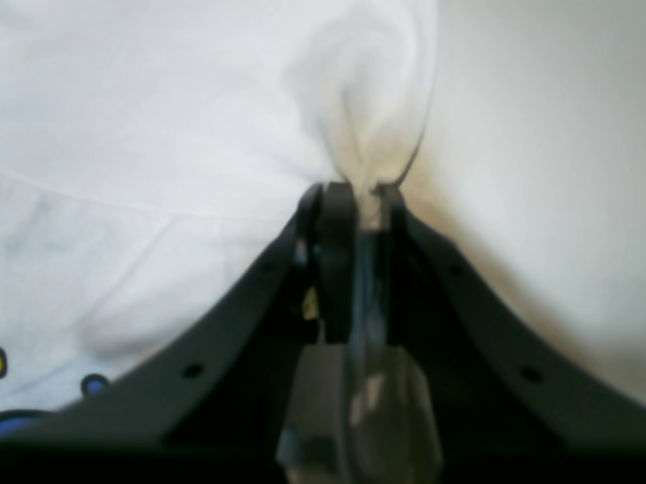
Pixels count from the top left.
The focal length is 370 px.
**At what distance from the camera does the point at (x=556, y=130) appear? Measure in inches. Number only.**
4.3

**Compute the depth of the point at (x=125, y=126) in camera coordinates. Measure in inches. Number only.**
5.4

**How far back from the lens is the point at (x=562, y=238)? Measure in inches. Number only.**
4.4

